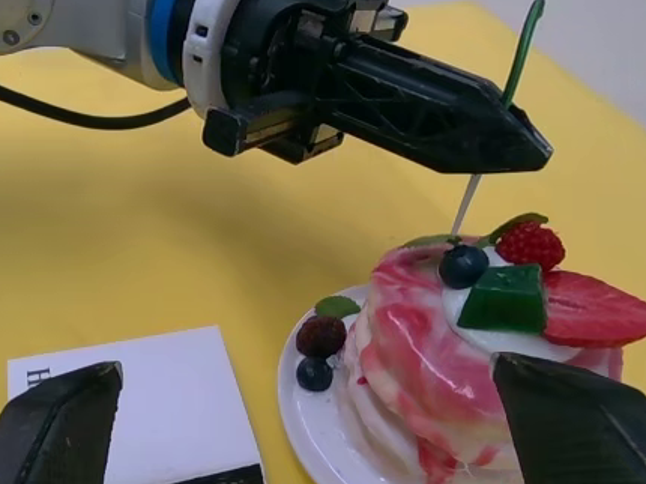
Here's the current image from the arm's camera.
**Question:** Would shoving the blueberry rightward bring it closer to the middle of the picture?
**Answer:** No

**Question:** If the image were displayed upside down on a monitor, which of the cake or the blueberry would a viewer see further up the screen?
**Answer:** The cake

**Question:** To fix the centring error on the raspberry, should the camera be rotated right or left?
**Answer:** Right

